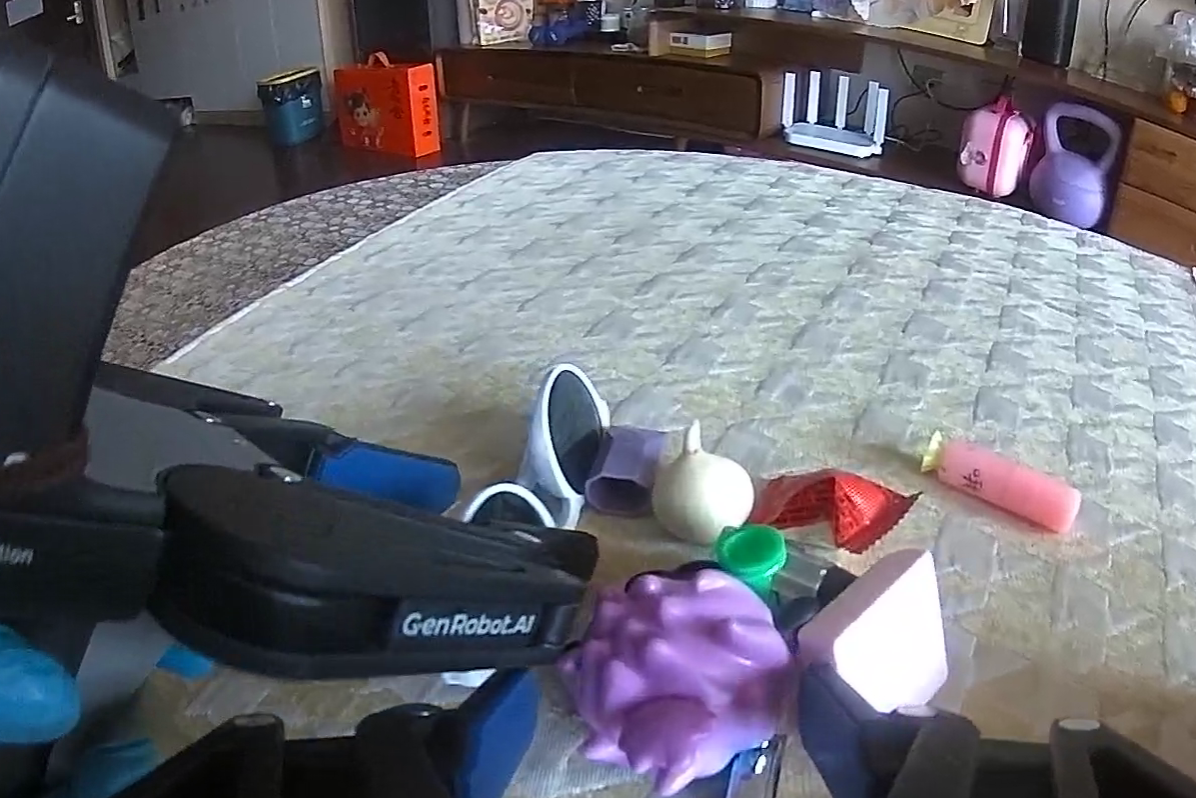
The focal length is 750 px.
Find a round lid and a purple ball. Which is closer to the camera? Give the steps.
Round lid: pixel (751, 555), depth ~ 17.5 cm
Purple ball: pixel (679, 677), depth ~ 15.0 cm
Comparison: 15.0 < 17.5
Closer to the camera: purple ball
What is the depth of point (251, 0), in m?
2.319
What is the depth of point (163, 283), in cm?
41.8
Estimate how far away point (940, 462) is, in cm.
25.5
